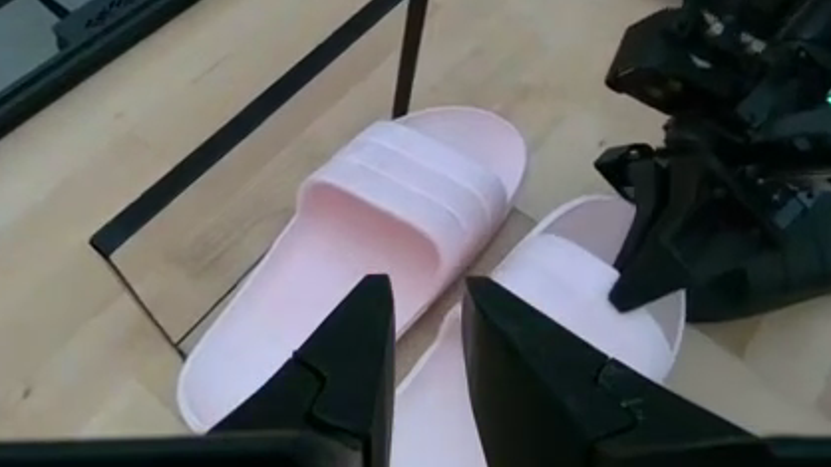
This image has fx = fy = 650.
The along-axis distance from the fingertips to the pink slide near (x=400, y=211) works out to 21 centimetres.
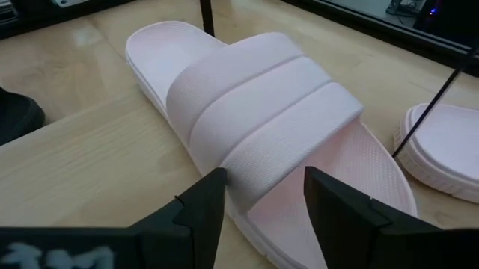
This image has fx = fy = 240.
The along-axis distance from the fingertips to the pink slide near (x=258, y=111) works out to 2 centimetres.
